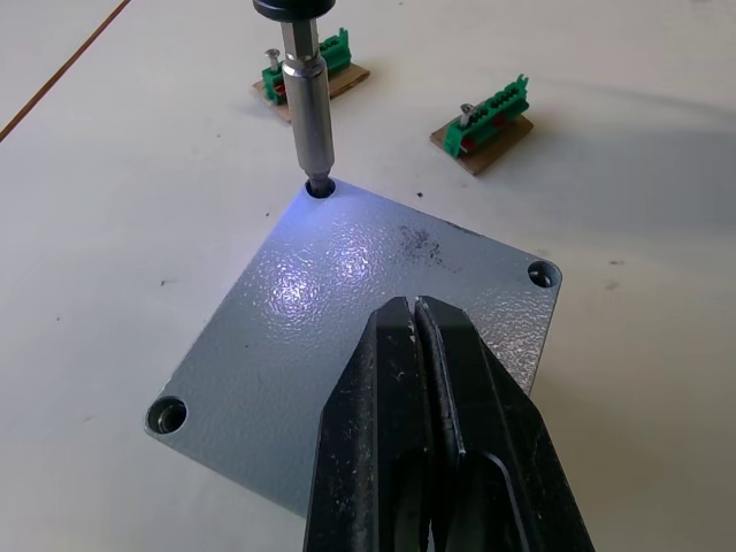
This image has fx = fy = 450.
In this photo, of the surface at [519, 373] and the surface at [408, 406], the one closer to the camera is the surface at [408, 406].
In this photo, of the surface at [485, 197] and the lid at [311, 334], the one closer to the camera is the lid at [311, 334].
In this photo, of the surface at [39, 96] and the surface at [168, 270], the one closer to the camera is the surface at [168, 270].
In this photo, of the surface at [335, 97] and the surface at [543, 284], the one closer to the camera is the surface at [543, 284].
In the real scene, the surface at [39, 96] and the lid at [311, 334] are separated by 20.7 cm, point to point.
The surface at [543, 284] and the surface at [168, 270] are 13.2 cm apart.
